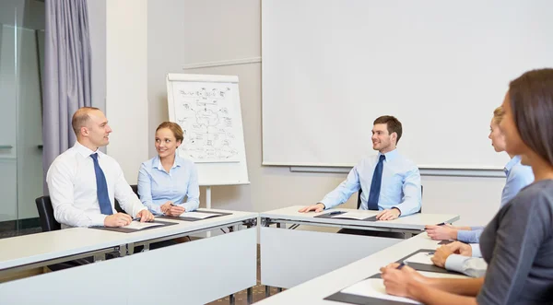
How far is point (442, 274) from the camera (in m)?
1.56
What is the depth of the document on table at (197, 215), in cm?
314.5
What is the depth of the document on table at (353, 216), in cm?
301.8
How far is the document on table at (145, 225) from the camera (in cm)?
270.1
